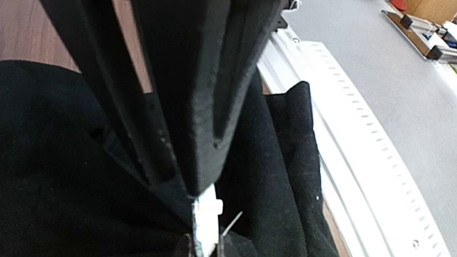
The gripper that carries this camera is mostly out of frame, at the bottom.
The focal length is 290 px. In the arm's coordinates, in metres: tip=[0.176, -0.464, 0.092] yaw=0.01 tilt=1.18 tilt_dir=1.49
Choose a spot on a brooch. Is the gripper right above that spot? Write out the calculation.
Brooch: pixel (203, 227)
Spot straight below the gripper: (206, 248)
Gap right in the picture ≈ -0.004 m
Gap up in the picture ≈ 0.003 m
Picture right, in the arm's axes = (cos(yaw), sin(yaw)) = (cos(0.01), sin(0.01)) = (1.000, 0.010)
Picture up, in the arm's axes = (-sin(yaw), cos(yaw)) = (-0.010, 1.000)
Move = gap right * picture right + gap up * picture up = -0.004 * (1.000, 0.010) + 0.003 * (-0.010, 1.000) = (-0.004, 0.003) m
Goal = tip + move = (0.176, -0.464) + (-0.004, 0.003) = (0.172, -0.461) m
Length of the move = sqrt((-0.004)^2 + 0.003^2) = 0.005 m
Lined up (within 0.02 m)? 0.005 < 0.02, so yes
